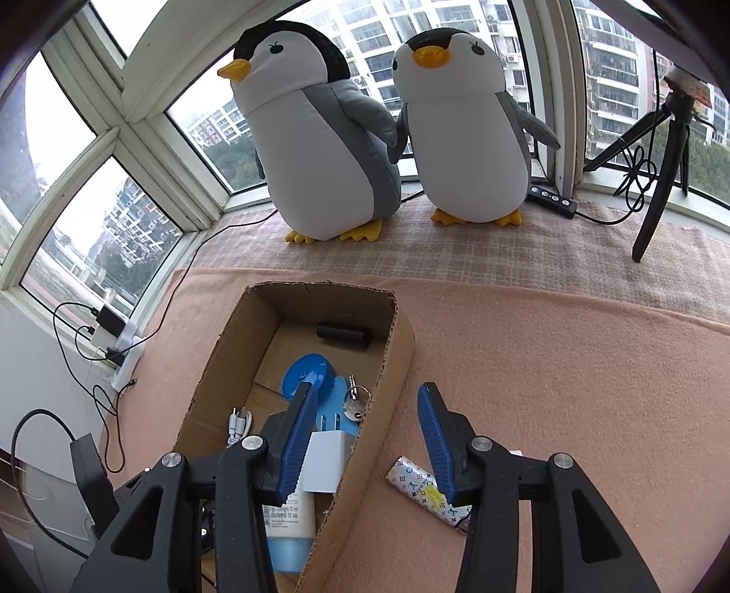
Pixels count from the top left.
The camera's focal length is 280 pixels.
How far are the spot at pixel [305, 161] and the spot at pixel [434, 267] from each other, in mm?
About 182 millimeters.
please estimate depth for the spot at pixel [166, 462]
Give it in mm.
That's 60 millimeters.
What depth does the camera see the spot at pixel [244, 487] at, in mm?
Somewhere near 56 millimeters.
